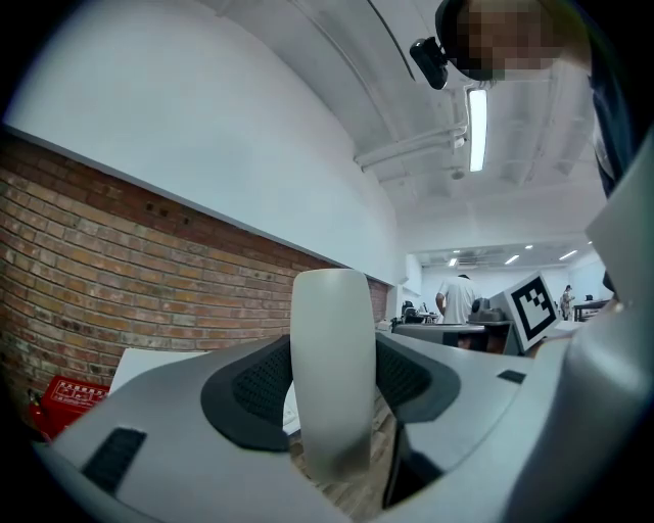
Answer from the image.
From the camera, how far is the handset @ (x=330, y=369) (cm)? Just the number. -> 7.1
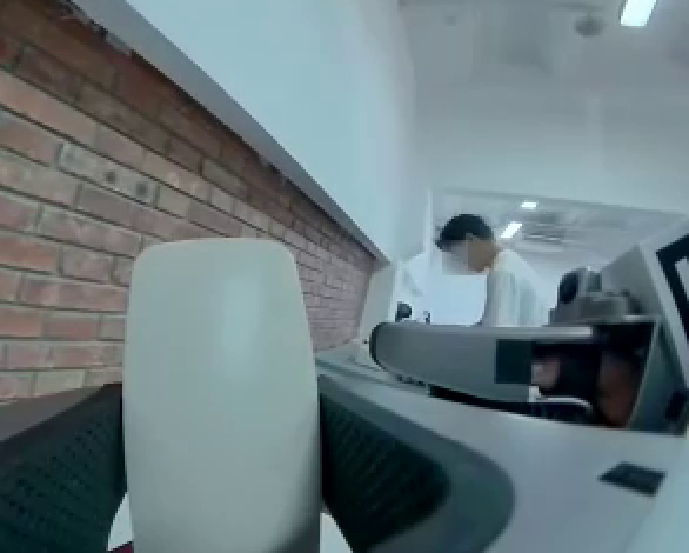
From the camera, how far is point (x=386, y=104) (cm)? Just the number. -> 195.7
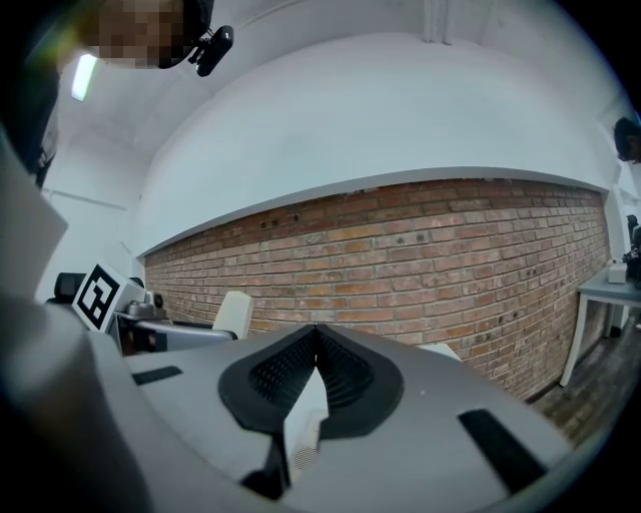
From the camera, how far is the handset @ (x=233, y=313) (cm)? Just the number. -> 14.1
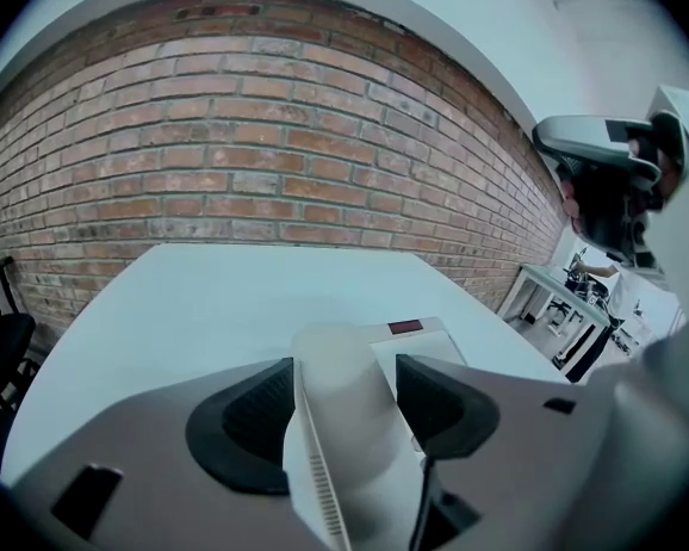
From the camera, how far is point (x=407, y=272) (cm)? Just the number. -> 47.1
